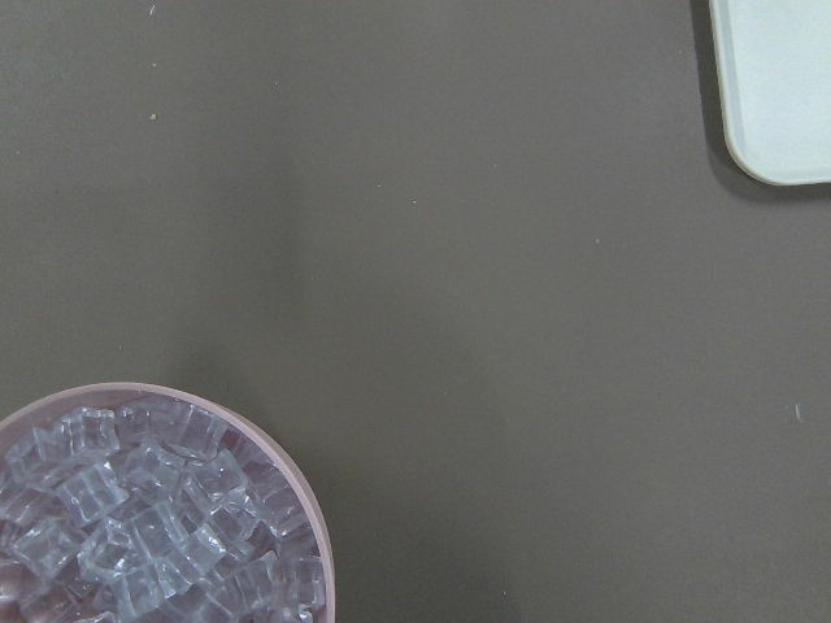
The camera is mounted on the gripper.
Question: How wide is the ice located at <91, 493>, for grasping purposes (centimetres)? Leave out the unit.
Answer: 2.7

